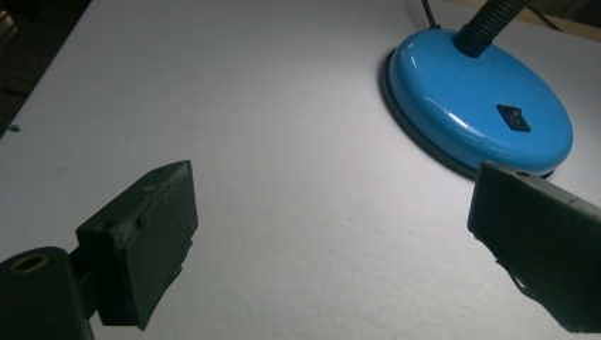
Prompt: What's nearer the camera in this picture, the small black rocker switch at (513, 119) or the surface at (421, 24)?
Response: The small black rocker switch at (513, 119).

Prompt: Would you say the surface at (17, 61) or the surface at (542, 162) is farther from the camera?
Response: The surface at (17, 61).

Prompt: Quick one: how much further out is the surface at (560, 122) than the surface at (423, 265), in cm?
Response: Approximately 6 centimetres.

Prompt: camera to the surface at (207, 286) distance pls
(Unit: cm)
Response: Approximately 12 centimetres.

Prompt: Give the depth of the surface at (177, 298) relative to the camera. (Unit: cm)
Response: Approximately 11 centimetres.

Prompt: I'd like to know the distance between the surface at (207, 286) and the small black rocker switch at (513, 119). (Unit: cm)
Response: Approximately 20 centimetres.

